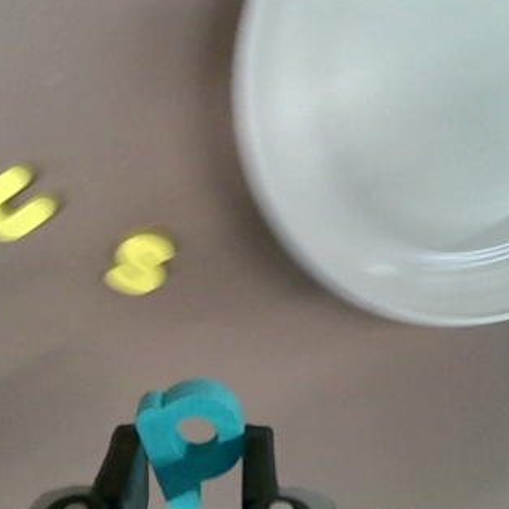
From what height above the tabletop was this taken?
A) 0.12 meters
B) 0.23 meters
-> B)
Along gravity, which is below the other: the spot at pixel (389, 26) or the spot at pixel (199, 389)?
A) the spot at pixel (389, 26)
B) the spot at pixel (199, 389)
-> A)
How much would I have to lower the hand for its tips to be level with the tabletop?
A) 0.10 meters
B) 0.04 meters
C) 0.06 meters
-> A)
